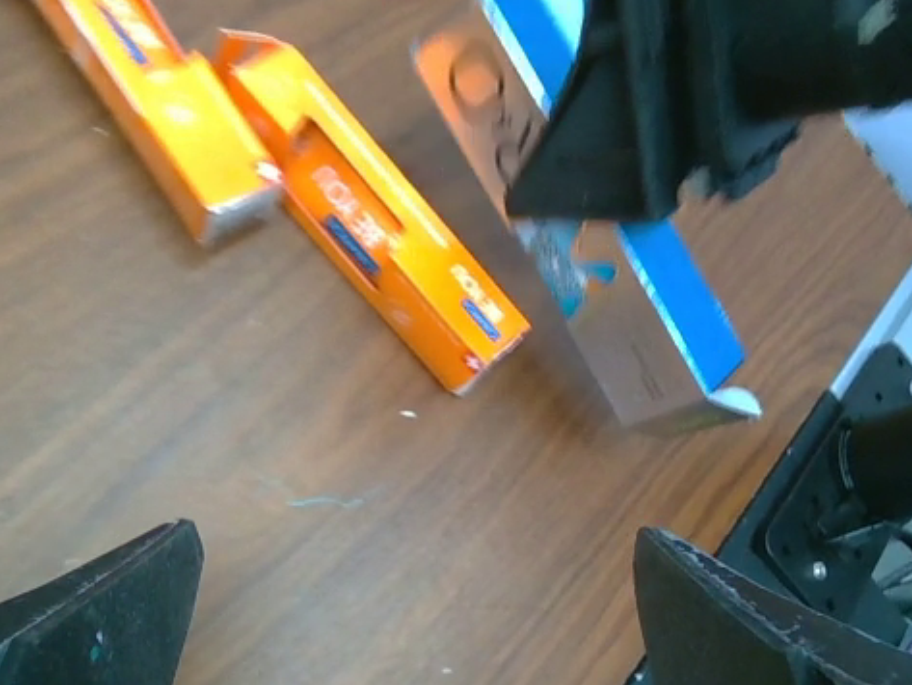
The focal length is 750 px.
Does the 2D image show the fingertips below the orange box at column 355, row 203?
Yes.
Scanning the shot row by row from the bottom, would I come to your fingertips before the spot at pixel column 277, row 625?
No.
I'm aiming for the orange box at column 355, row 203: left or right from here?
Left.
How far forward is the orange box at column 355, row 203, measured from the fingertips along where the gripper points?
Approx. 20.3 cm.
